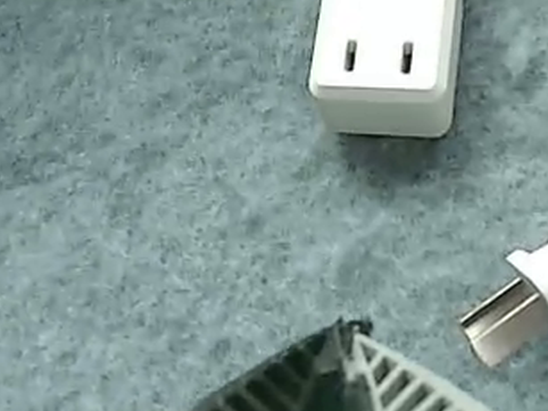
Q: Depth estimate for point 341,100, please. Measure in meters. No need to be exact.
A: About 0.17 m
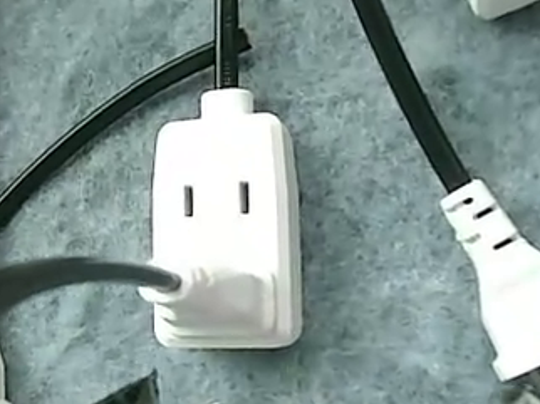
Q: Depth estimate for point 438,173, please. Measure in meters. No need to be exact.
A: About 0.16 m
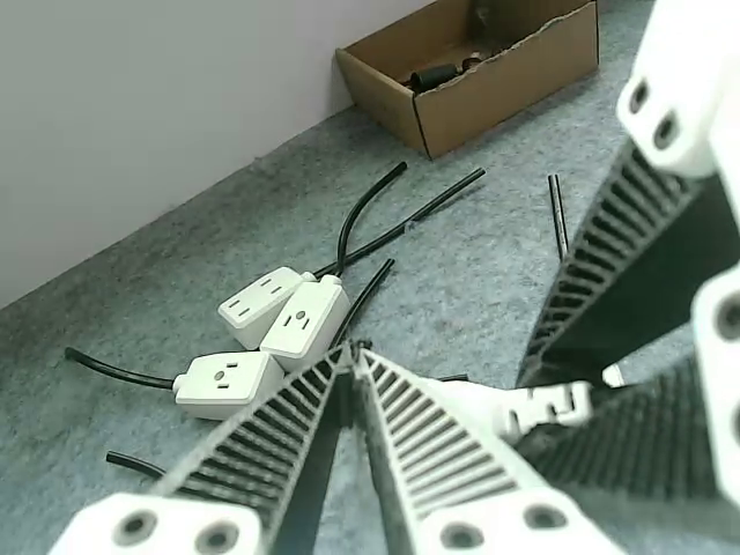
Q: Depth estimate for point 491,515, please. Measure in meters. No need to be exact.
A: About 0.07 m
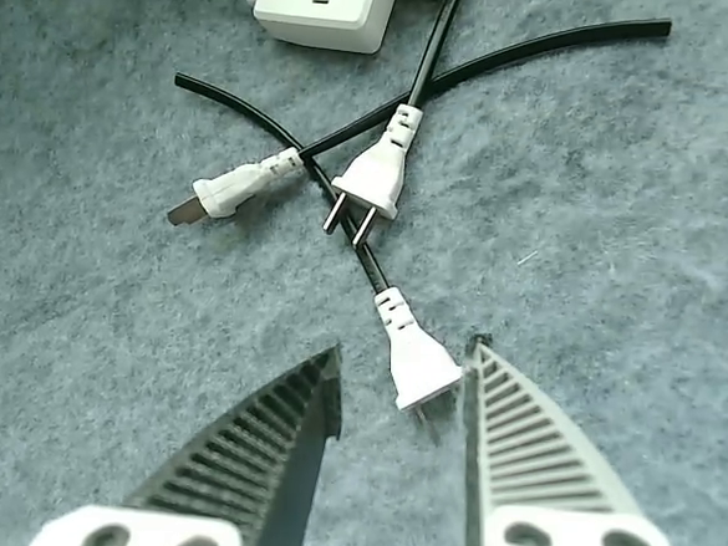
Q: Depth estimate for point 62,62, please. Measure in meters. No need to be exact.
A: About 0.26 m
